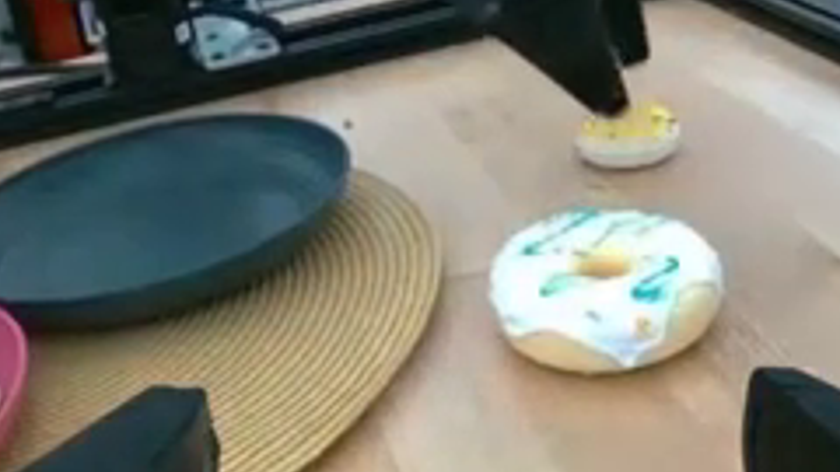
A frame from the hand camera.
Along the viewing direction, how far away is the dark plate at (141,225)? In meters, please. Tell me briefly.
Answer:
Maybe 0.56 m.
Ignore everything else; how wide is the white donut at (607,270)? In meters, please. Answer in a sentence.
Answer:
I'd put it at 0.08 m.
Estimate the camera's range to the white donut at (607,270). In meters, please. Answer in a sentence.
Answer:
I'd estimate 0.40 m.
